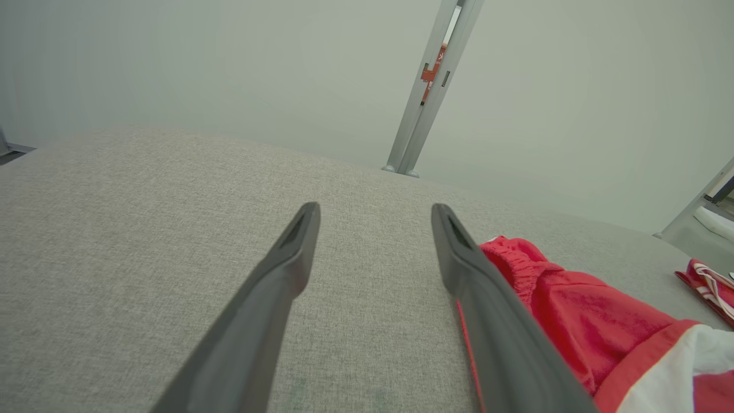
**Question:** Camera distance of pixel [468, 176], in inches?
**Answer:** 30.8in

**Question:** For pixel [79, 377] and the garment at [573, 321], which is farther from the camera?
**Answer:** The garment at [573, 321]

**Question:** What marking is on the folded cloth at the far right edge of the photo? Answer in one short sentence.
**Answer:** It has white stripes.

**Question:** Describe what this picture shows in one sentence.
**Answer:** Two grey gripper fingers reach over a speckled grey surface, with red and white fabric lying to the right and a pale wall and metal posts behind.

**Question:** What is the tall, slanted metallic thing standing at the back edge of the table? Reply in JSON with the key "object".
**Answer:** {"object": "metal post"}

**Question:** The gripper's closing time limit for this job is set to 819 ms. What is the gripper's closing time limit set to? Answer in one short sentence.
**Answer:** The closing time limit is 819 ms.

**Question:** How far are the grey post at [427, 86] and the garment at [573, 321] from each other, in inches?
**Answer:** 22.1in

**Question:** how far away is the grey post at [427, 86] from the camera in this shot
[inches]
**Answer:** 25.4in

